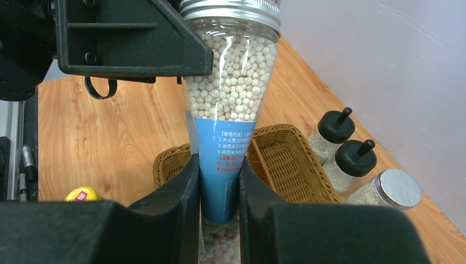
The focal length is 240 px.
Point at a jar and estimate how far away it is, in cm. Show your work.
Location: (334, 130)
Edges: (320, 120), (342, 142)
Apparent size = √((342 − 320)² + (142 − 120)²) = 31 px
Actual size ≈ 5.6 cm
Depth = focal length × actual size ÷ apparent size = 240 × 5.6 ÷ 31 = 43.4 cm
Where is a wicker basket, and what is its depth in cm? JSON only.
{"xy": [285, 164], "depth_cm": 49.4}
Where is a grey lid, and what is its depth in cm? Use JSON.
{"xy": [259, 11], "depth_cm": 10.9}
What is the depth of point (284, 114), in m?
0.586
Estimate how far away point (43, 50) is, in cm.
21.0
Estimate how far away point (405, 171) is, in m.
0.513
